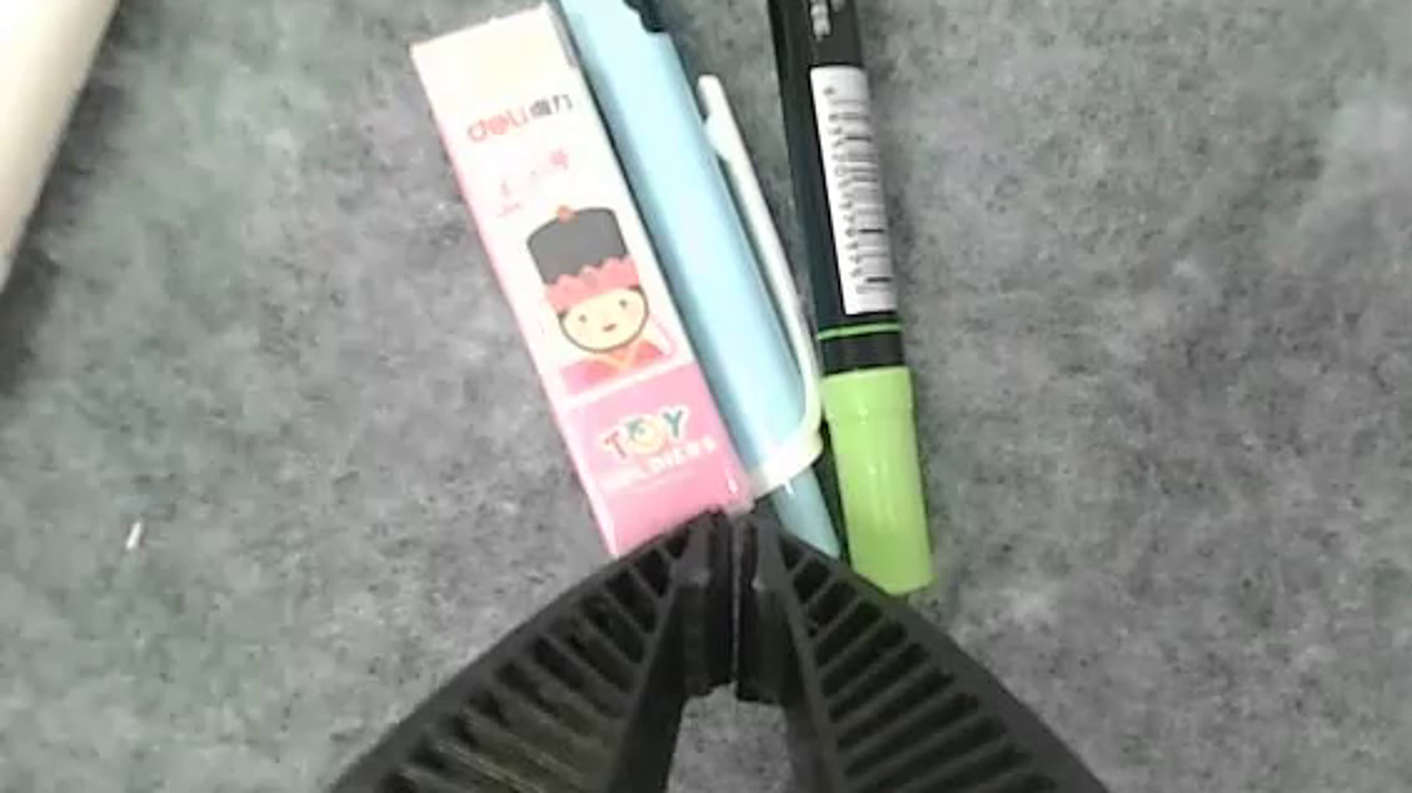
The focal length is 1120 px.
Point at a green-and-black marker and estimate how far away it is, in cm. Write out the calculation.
Position in the image: (829, 200)
Endpoints: (793, 189), (882, 177)
Size in the image = √((882 − 793)² + (189 − 177)²) = 90 px
Physical size ≈ 1.0 cm
Distance from the camera = focal length × physical size / size in the image = 1120 × 1.0 / 90 = 12.4 cm
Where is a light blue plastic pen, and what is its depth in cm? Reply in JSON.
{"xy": [652, 153], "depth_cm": 12.7}
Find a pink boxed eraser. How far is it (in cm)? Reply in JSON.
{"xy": [580, 307], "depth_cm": 12.0}
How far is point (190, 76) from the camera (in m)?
0.13
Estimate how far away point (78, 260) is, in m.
0.13
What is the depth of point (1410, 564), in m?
0.14
